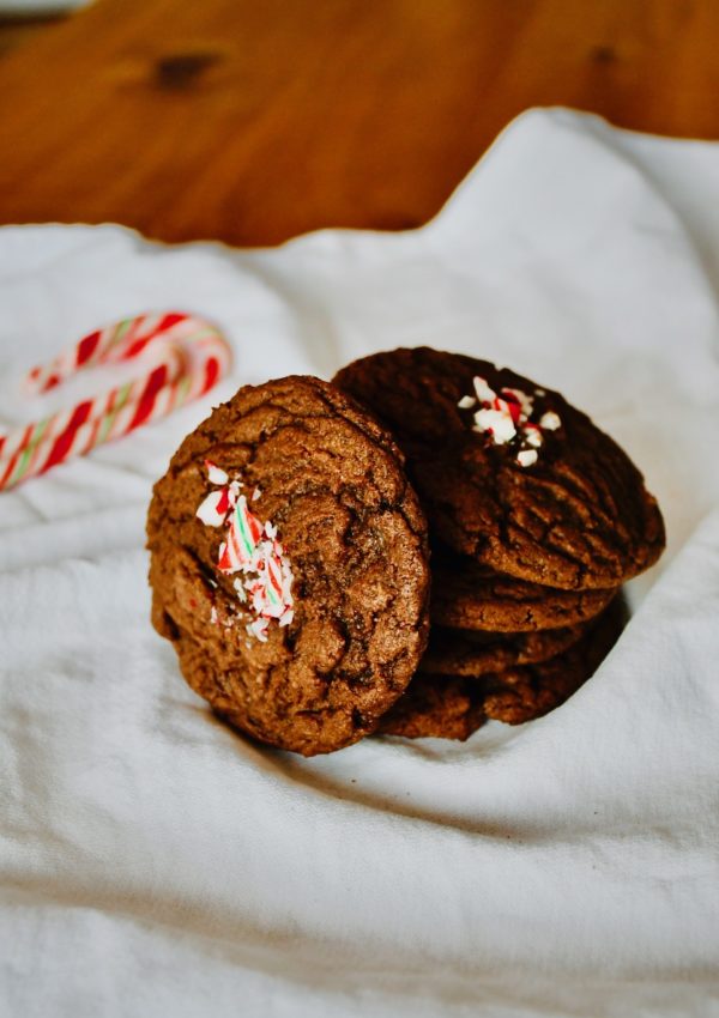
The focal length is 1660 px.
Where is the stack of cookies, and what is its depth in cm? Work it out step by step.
Location: (396, 550)
Endpoints: (151, 582), (658, 517)
Span in pixels = √((658 − 151)² + (582 − 517)²) = 511 px
Actual span ≈ 10.3 cm
Depth = focal length × actual span ÷ span in pixels = 1660 × 10.3 ÷ 511 = 33.5 cm
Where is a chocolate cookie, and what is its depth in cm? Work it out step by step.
Location: (291, 564)
Endpoints: (270, 385), (313, 751)
Span in pixels = √((313 − 270)² + (751 − 385)²) = 369 px
Actual span ≈ 7.3 cm
Depth = focal length × actual span ÷ span in pixels = 1660 × 7.3 ÷ 369 = 32.8 cm
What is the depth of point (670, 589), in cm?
35.8
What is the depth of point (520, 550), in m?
0.330
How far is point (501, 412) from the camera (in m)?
0.348
